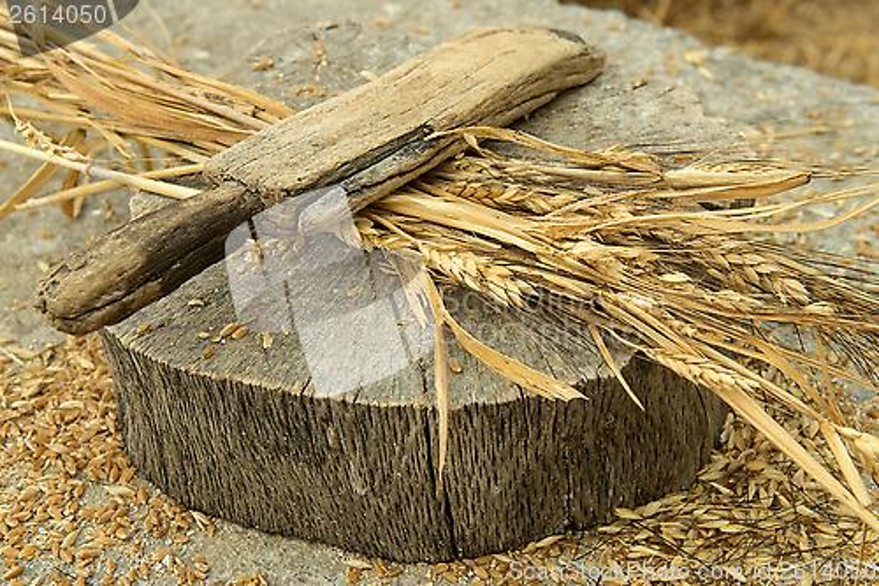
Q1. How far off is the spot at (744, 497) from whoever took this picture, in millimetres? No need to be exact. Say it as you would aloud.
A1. Eight hundred five millimetres

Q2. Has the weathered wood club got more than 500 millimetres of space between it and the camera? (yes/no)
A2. Yes

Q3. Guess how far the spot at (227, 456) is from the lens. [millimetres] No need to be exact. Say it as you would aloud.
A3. Seven hundred seventy-three millimetres

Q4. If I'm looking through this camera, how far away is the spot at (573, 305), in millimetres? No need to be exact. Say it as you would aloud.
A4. Seven hundred thirty-four millimetres

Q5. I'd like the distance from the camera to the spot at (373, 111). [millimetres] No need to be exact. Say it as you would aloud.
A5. Seven hundred eighty-four millimetres

